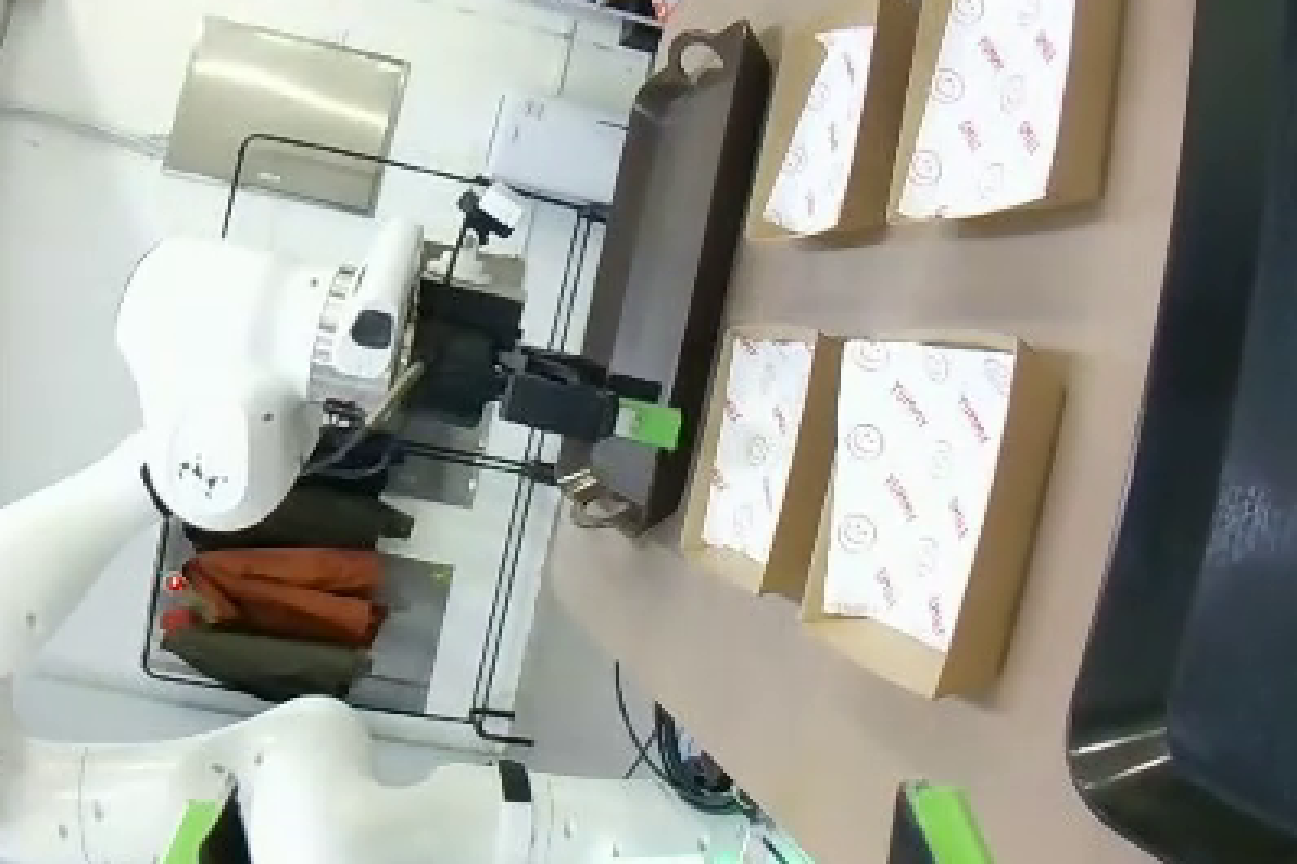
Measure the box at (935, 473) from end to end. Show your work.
Actual size ≈ 15.5 cm
Edge pixels: (902, 686), (958, 335)
Apparent size = √((958 - 902)² + (686 - 335)²) = 355 px
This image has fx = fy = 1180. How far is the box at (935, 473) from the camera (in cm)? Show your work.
Distance from the camera = focal length · actual size / apparent size = 1180 · 15.5 / 355 = 51.5 cm
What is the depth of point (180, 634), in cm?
394.5
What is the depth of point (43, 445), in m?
4.09
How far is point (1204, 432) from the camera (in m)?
0.34
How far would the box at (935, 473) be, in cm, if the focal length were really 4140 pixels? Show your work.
Distance from the camera = focal length · actual size / apparent size = 4140 · 15.5 / 355 = 180.8 cm
